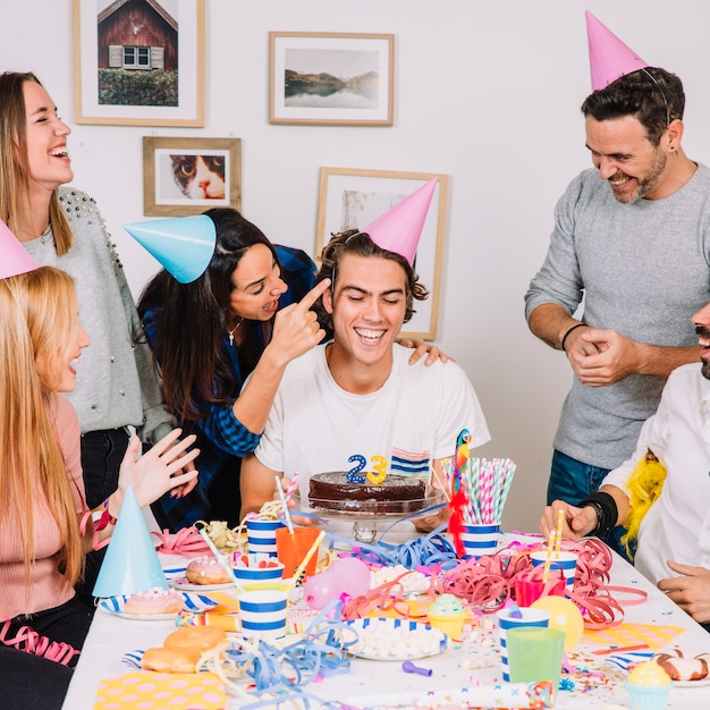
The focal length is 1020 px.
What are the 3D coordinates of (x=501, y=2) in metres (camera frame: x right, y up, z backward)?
(0.50, 1.20, -3.49)

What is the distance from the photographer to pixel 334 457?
2379mm

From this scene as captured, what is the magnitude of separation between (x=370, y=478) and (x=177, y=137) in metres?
1.86

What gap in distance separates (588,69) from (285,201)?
1.13m

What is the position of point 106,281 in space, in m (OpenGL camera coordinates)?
(-0.61, 0.18, -2.49)

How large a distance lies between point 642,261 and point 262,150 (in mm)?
1468

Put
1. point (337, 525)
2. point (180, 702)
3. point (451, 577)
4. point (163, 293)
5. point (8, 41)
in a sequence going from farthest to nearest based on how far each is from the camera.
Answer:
point (8, 41) > point (163, 293) > point (337, 525) > point (451, 577) > point (180, 702)

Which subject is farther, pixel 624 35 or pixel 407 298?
pixel 624 35

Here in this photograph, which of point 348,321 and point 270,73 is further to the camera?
point 270,73

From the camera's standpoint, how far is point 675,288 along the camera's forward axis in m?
2.51

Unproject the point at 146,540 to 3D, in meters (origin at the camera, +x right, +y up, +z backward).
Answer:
(-0.33, -0.29, -1.63)

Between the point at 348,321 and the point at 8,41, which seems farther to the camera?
the point at 8,41

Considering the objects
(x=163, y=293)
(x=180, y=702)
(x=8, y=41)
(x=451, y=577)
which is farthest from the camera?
(x=8, y=41)

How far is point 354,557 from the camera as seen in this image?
5.64 feet

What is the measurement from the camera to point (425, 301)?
3547 mm

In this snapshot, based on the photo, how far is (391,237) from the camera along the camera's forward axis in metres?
2.40

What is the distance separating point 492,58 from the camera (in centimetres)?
351

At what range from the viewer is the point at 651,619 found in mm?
1534

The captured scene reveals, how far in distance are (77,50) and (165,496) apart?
5.42 ft

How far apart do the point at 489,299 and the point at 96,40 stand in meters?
1.59

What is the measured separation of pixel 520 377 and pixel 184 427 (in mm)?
1514

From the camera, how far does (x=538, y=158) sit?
3.55m

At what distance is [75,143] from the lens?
343 centimetres
